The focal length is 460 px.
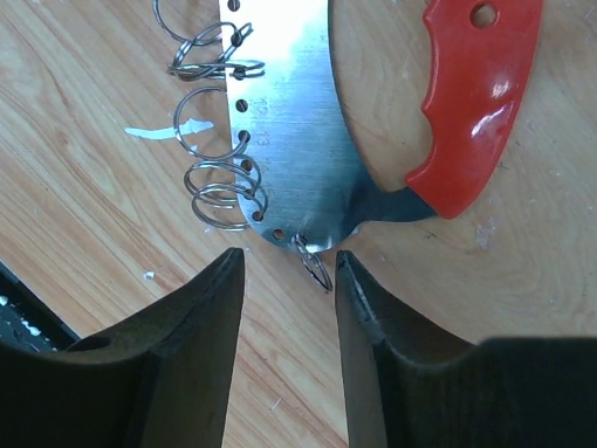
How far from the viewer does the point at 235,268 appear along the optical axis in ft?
0.43

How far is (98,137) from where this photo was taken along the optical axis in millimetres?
166

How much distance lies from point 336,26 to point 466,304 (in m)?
0.10

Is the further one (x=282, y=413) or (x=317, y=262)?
(x=282, y=413)

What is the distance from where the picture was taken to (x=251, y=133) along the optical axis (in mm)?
149

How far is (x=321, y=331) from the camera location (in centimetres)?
17.7

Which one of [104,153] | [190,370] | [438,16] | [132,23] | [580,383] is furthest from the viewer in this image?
[104,153]

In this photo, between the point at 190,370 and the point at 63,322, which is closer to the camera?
the point at 190,370

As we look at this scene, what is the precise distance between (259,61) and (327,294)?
0.09 metres

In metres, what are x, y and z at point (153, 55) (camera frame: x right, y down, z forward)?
(-0.048, -0.056, 0.148)

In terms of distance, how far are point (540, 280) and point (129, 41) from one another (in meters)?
0.16

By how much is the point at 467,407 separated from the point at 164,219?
151 mm

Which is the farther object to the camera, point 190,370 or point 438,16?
point 438,16

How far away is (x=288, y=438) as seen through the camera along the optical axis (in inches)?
8.11

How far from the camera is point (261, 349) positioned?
0.19 m

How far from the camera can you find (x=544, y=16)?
0.12m

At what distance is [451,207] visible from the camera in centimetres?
14.1

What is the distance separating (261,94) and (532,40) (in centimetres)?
7.8

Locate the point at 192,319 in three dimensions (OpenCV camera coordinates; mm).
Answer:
(-20, 18, 89)

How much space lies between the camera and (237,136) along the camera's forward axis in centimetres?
15.0

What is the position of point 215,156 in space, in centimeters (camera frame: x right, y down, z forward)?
(-2.9, -2.4, 15.7)

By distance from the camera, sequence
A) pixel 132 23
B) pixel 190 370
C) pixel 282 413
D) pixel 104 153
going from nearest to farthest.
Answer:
1. pixel 190 370
2. pixel 132 23
3. pixel 104 153
4. pixel 282 413

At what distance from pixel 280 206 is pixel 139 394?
10.4cm
